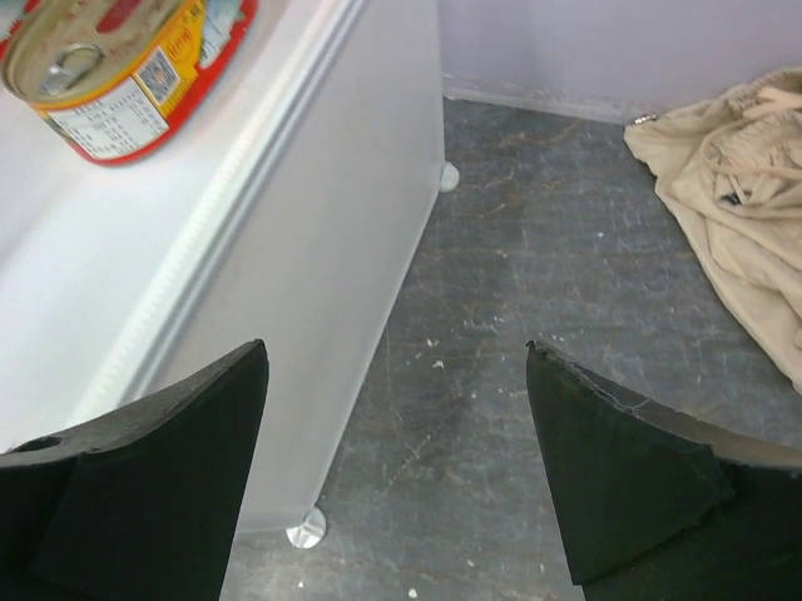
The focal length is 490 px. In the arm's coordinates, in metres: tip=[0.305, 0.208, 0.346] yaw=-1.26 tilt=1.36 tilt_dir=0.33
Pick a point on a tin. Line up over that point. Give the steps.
Tin: pixel (115, 71)
Going straight down, the gripper lands at: (440, 484)
Gap right in the picture ≈ -0.117 m
Gap up in the picture ≈ 0.128 m
Picture right, in the arm's axes = (cos(yaw), sin(yaw)) = (cos(-1.26), sin(-1.26)) = (0.306, -0.952)
Picture up, in the arm's axes = (-sin(yaw), cos(yaw)) = (0.952, 0.306)
Move = gap right · picture right + gap up · picture up = -0.117 · (0.306, -0.952) + 0.128 · (0.952, 0.306) = (0.086, 0.151) m
Goal = tip + move = (0.305, 0.208) + (0.086, 0.151) = (0.391, 0.359) m
Distance to move = √(0.086² + 0.151²) = 0.174 m
Lined up before moving (within 0.02 m)? 0.174 ≥ 0.02, so no
